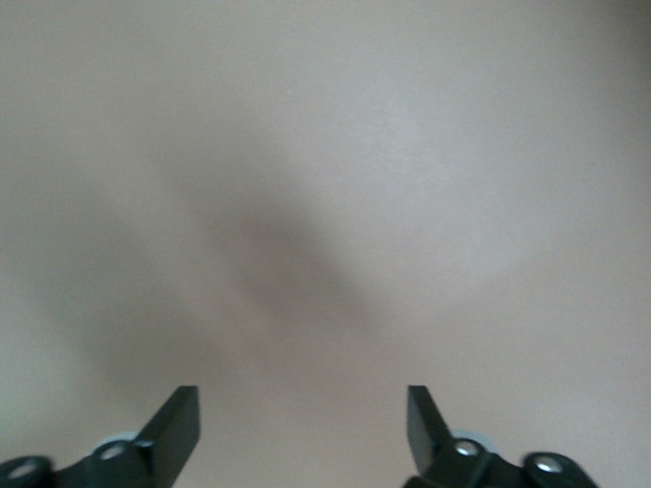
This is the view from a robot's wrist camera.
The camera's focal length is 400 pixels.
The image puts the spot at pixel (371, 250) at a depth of 34 cm.
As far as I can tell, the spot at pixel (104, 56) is 32 cm from the camera.
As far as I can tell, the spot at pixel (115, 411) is 39 cm from the camera.
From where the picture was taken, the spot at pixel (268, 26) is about 31 cm away.
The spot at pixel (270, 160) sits 34 cm from the camera.
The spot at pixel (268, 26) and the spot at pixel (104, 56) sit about 14 cm from each other.
